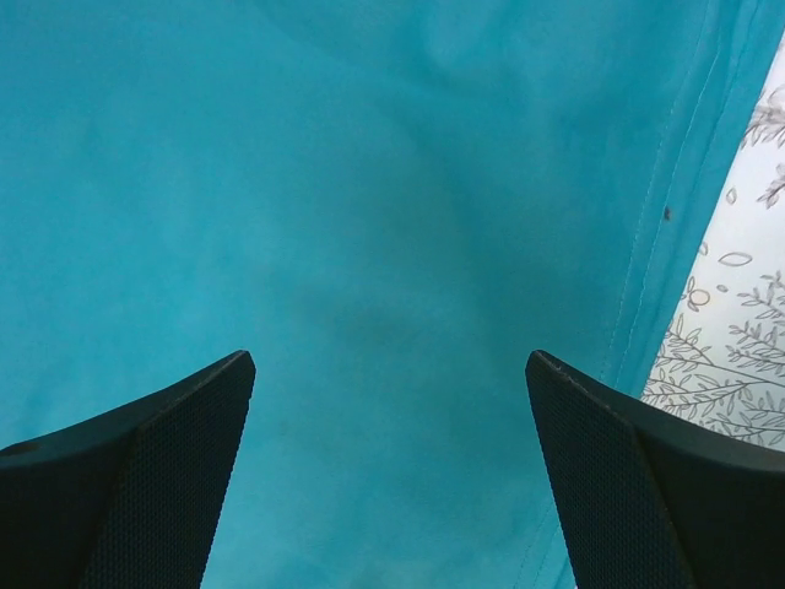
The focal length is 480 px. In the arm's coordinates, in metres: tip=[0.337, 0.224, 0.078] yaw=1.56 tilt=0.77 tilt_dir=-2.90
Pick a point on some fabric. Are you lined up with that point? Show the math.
Fabric: pixel (718, 373)
Where the gripper would land if it went straight down: (426, 324)
Gap right in the picture ≈ 0.117 m
Gap up in the picture ≈ -0.016 m
Picture right, in the arm's axes = (cos(yaw), sin(yaw)) = (cos(1.56), sin(1.56)) = (0.011, 1.000)
Picture up, in the arm's axes = (-sin(yaw), cos(yaw)) = (-1.000, 0.011)
Move = gap right * picture right + gap up * picture up = 0.117 * (0.011, 1.000) + (-0.016) * (-1.000, 0.011) = (0.017, 0.117) m
Target = tip + move = (0.337, 0.224) + (0.017, 0.117) = (0.354, 0.341) m
Distance to move = sqrt(0.017^2 + 0.117^2) = 0.118 m
Lined up (within 0.02 m)? 0.118 >= 0.02, so no
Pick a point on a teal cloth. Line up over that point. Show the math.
Teal cloth: pixel (388, 196)
Where the gripper would land if it went straight down: (426, 324)
Gap right in the picture ≈ -0.018 m
Gap up in the picture ≈ 0.056 m
Picture right, in the arm's axes = (cos(yaw), sin(yaw)) = (cos(1.56), sin(1.56)) = (0.011, 1.000)
Picture up, in the arm's axes = (-sin(yaw), cos(yaw)) = (-1.000, 0.011)
Move = gap right * picture right + gap up * picture up = -0.018 * (0.011, 1.000) + 0.056 * (-1.000, 0.011) = (-0.056, -0.017) m
Target = tip + move = (0.337, 0.224) + (-0.056, -0.017) = (0.281, 0.207) m
Distance to move = sqrt((-0.056)^2 + (-0.017)^2) = 0.059 m
Lined up to begin with (within 0.02 m)? 0.059 >= 0.02, so no
